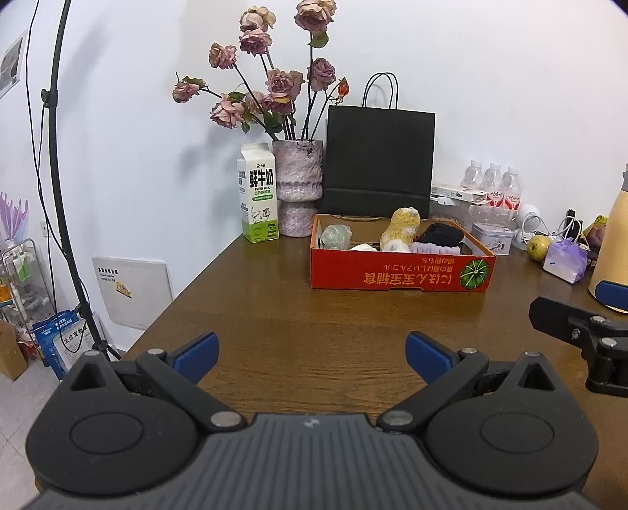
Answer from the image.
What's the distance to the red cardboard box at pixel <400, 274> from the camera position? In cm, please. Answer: 46.6cm
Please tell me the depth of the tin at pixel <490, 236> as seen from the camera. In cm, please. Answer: 63.3cm
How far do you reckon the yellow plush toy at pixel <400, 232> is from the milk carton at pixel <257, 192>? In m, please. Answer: 0.334m
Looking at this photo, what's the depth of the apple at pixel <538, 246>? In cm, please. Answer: 58.6cm
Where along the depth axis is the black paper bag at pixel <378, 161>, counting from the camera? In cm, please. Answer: 64.0cm
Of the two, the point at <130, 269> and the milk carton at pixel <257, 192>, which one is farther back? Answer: the point at <130, 269>
